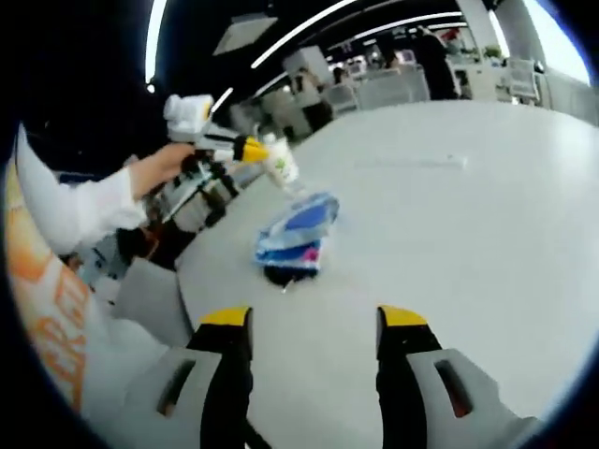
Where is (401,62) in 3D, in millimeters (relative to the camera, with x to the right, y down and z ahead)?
(1251, -2144, 1844)

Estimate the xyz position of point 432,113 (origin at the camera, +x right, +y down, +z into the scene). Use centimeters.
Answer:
(46.6, -39.9, 56.3)

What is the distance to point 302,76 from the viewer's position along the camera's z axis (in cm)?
272.9

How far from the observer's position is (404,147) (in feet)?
1.53

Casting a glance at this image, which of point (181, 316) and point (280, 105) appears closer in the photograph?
point (181, 316)

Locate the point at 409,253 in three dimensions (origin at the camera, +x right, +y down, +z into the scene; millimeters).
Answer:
(138, 46, 247)

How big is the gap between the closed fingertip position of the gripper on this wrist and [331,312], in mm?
129

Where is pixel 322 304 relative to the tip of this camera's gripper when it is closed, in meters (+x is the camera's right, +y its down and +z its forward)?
(0.007, 0.061, 0.126)

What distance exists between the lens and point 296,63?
3.22m

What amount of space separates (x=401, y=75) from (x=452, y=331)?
1.14 metres

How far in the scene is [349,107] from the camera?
2.51m

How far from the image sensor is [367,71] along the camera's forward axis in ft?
8.72

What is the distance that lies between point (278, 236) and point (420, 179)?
0.959ft

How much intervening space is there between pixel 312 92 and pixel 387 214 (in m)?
3.28

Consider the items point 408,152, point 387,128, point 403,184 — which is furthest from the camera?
point 387,128

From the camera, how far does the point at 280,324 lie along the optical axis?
25.6cm

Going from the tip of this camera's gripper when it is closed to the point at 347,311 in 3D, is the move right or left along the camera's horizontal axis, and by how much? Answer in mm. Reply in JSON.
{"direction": "right", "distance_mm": 38}

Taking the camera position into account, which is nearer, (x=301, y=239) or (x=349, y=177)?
(x=301, y=239)

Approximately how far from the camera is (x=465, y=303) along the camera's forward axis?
15.6 cm

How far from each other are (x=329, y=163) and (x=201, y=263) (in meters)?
0.48

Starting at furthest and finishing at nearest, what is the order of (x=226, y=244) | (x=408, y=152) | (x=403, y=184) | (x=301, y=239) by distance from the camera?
(x=226, y=244) → (x=408, y=152) → (x=403, y=184) → (x=301, y=239)

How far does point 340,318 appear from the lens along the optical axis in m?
0.23

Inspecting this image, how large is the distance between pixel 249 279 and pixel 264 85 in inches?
189.96

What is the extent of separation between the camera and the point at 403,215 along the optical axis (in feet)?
0.99

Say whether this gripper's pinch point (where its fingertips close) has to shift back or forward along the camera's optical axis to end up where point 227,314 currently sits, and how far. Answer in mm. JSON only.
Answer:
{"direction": "back", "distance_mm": 39}

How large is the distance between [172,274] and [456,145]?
893mm
